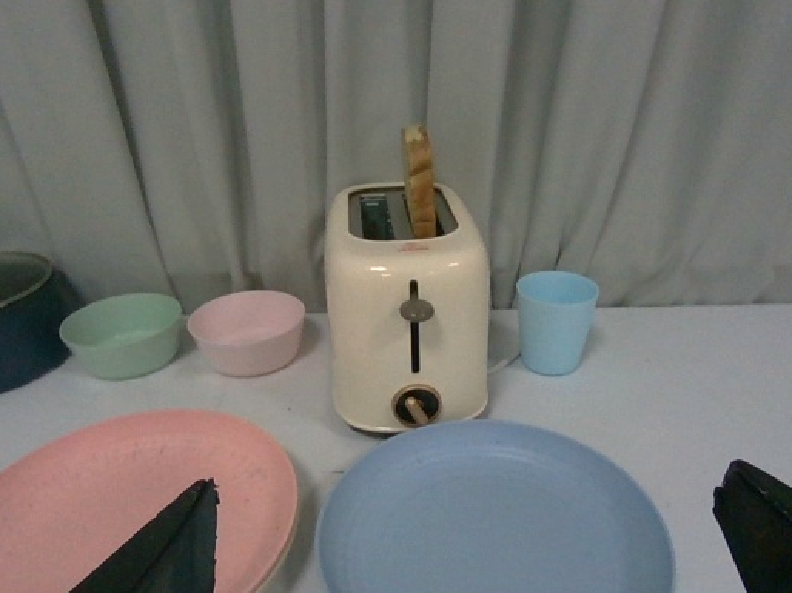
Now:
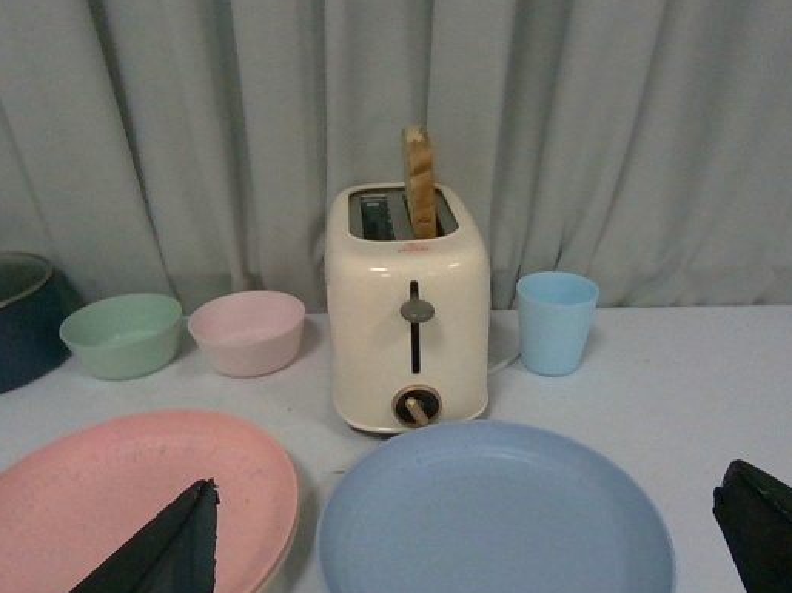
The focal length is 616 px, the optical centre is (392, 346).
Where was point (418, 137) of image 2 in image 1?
[417, 137]
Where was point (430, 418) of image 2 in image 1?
[430, 417]
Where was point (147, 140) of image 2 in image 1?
[146, 140]
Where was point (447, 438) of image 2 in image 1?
[447, 437]
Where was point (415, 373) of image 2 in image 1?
[414, 372]
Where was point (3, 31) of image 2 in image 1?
[3, 31]
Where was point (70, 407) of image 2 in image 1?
[70, 407]
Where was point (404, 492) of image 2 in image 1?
[404, 491]
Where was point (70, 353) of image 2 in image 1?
[69, 353]
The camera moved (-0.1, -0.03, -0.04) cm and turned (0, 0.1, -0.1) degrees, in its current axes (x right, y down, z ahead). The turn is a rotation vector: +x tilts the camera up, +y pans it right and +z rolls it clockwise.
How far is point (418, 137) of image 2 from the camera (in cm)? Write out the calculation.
In image 1: (417, 137)
Lens distortion: small
Corrected for the turn = (417, 137) rotated by (0, -0.1, 0.1) degrees = (416, 137)
Shift in x = 416 - 418 = -2 px, too small to triangulate
Depth by eye ≈ 49.9 cm
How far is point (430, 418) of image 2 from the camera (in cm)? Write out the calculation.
In image 1: (430, 417)
Lens distortion: small
Corrected for the turn = (430, 417) rotated by (0, -0.1, 0.1) degrees = (429, 417)
Shift in x = 429 - 430 = -1 px, too small to triangulate
Depth by eye ≈ 49.9 cm
